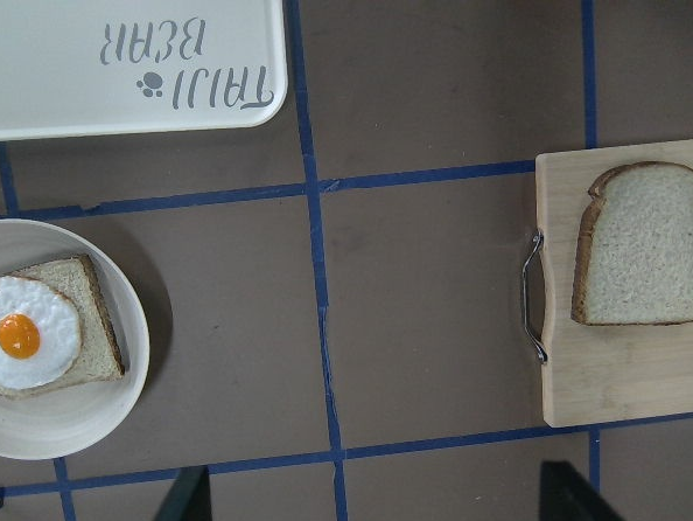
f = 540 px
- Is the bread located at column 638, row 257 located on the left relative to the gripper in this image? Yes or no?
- no
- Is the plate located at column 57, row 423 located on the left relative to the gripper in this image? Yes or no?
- yes
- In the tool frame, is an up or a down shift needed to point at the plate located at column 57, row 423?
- down
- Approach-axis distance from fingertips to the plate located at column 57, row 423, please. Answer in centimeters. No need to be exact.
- about 29 cm
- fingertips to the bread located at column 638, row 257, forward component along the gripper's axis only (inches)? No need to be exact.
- about 11 in
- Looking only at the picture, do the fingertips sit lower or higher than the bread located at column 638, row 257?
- lower
